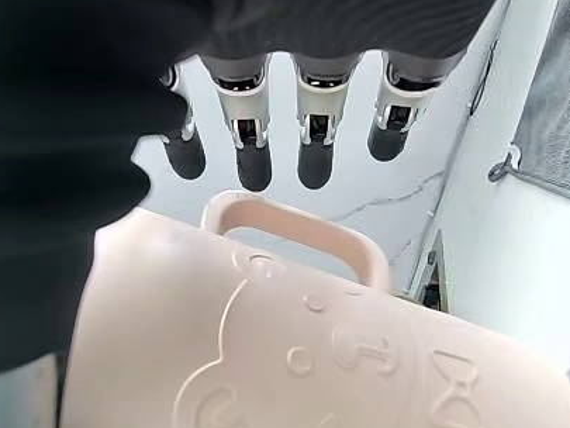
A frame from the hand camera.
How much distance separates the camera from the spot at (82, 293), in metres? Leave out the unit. 0.07
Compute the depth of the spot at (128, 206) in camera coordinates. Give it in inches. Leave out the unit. 3
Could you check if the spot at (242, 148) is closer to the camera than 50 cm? yes
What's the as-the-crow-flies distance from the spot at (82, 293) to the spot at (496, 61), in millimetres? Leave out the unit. 657
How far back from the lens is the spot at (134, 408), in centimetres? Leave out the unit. 10
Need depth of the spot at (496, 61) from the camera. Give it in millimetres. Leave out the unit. 605
